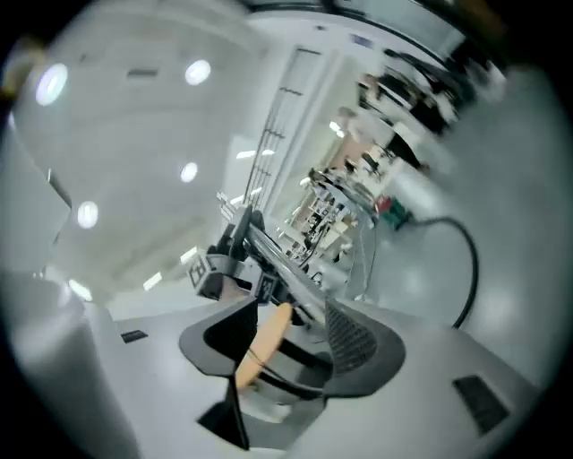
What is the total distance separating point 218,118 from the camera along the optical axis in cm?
322.0

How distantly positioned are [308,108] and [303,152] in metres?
1.121

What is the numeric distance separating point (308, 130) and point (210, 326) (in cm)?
384.3

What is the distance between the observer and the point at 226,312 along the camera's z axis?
7.2 cm

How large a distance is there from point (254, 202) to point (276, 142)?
7.720 ft

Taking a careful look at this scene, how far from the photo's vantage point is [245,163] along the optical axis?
4335 mm

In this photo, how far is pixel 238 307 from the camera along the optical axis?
0.266ft

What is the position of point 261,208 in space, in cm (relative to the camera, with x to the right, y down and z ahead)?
(-104.2, -89.2, 491.0)

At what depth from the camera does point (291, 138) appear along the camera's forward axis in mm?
3072

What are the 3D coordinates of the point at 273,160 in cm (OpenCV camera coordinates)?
(-50.8, -220.9, 387.2)

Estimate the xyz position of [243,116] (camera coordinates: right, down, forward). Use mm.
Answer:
(-1464, -3634, 3328)

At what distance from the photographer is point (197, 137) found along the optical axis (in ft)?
10.284

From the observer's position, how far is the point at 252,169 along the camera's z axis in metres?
4.310

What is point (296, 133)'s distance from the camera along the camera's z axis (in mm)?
2982

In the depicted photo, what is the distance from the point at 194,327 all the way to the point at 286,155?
3969 millimetres

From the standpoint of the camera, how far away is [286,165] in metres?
3.605

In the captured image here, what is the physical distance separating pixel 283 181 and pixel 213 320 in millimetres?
4174
